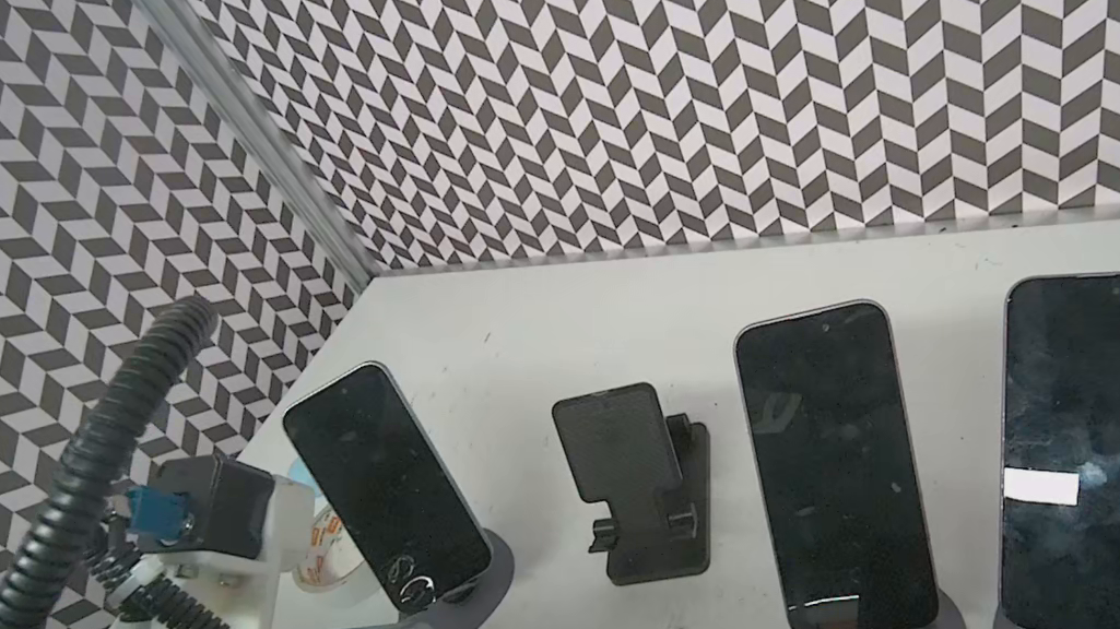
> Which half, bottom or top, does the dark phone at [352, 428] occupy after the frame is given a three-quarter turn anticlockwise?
top
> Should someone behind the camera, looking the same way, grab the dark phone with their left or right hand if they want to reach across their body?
right
